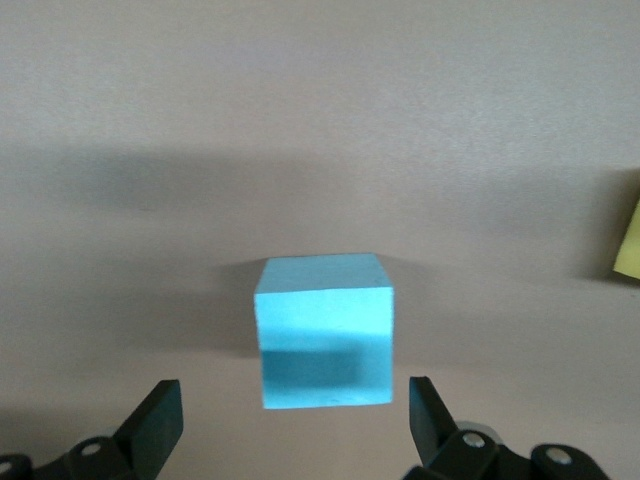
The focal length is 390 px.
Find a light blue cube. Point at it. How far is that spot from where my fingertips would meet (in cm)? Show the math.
Where the fingertips would meet: pixel (296, 382), depth ≈ 16.4 cm
Light blue cube: pixel (323, 305), depth ≈ 17.2 cm
Forward = object depth - fingertip depth = 17.2 - 16.4 = 0.8 cm
Right of the fingertips ≈ 1.1 cm
Down from the fingertips ≈ -3.1 cm
Total distance = sqrt(forward^2 + right^2 + down^2) = sqrt(0.8^2 + 1.1^2 + (-3.1)^2) = 3.4 cm
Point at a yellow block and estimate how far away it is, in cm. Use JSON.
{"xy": [625, 255], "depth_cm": 22.2}
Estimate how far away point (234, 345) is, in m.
0.24
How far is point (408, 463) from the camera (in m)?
0.26
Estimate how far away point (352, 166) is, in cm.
21.5
